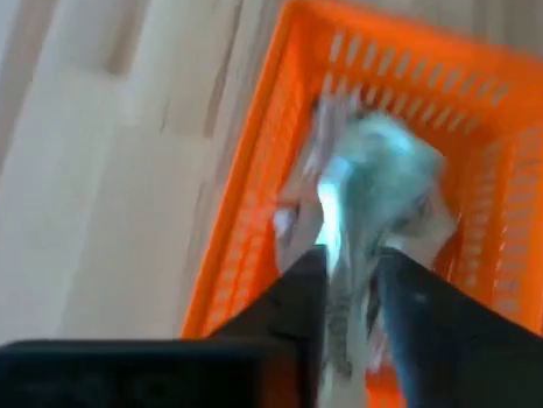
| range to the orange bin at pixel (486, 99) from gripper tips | 10 cm |
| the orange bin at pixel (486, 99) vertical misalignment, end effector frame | 4 cm up |
